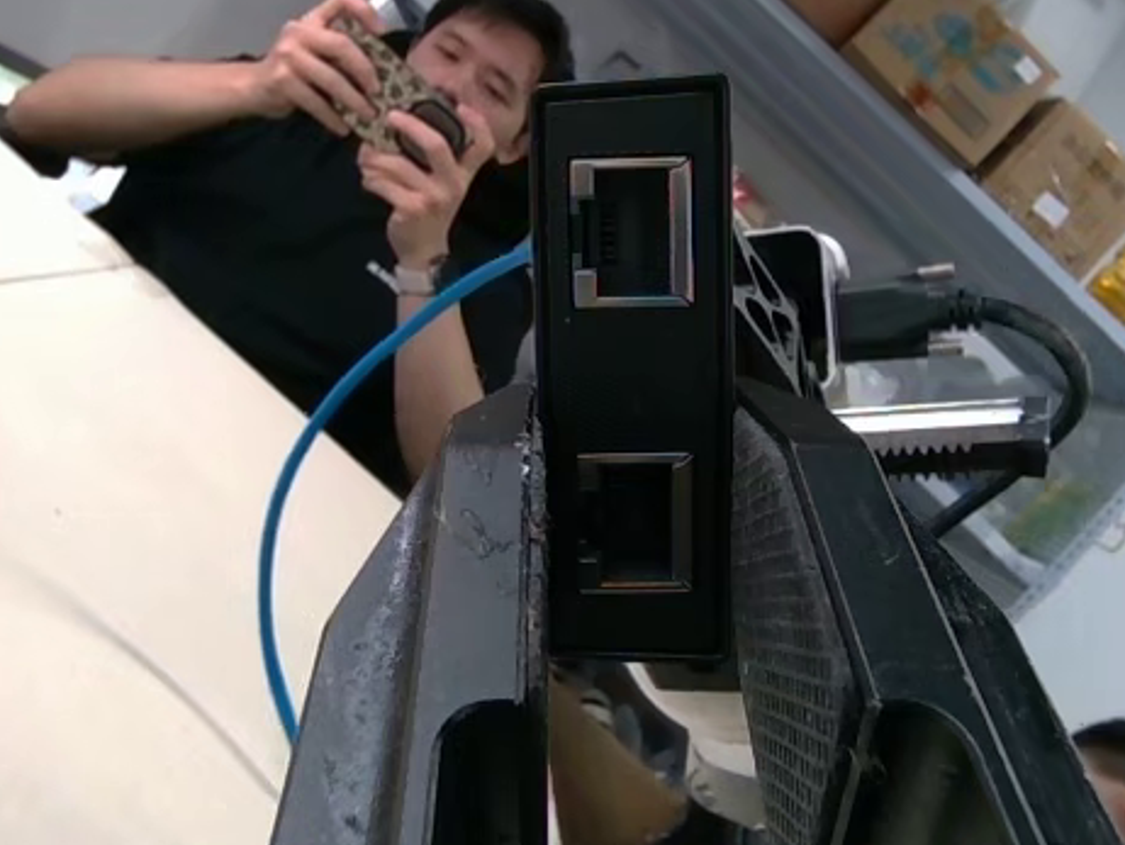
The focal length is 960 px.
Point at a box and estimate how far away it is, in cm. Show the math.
Location: (631, 359)
Edges: (635, 81), (635, 658)
Span in pixels = 658 − 81 = 577 px
Physical span ≈ 5.7 cm
Depth = focal length × physical span / span in pixels = 960 × 5.7 / 577 = 9.5 cm
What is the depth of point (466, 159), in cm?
71.0
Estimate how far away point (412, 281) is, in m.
0.77
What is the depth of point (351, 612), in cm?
6.9
